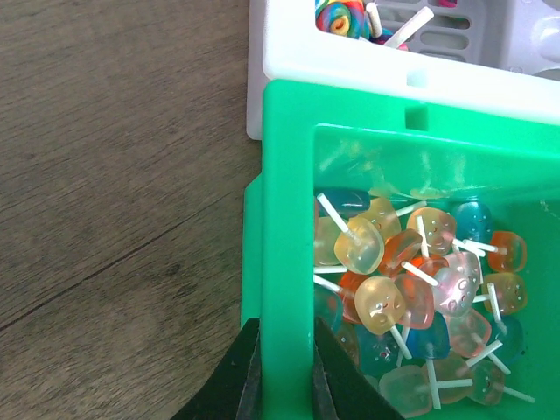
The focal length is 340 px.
Distance of the point at (389, 176) from the lens?
A: 64 millimeters B: 113 millimeters C: 36 millimeters
B
Is the gap between the camera and the point at (57, 298) smaller than 200 millimeters?
A: No B: Yes
B
Depth to the point at (71, 351), please.
A: 121 millimeters B: 64 millimeters
A
How far into the scene is the point at (345, 346), counting from the camera?
A: 27 millimeters B: 78 millimeters C: 46 millimeters D: 133 millimeters
D
I'd like to know the distance between the point at (345, 346) and the point at (57, 298).
A: 228 millimeters B: 108 millimeters
B
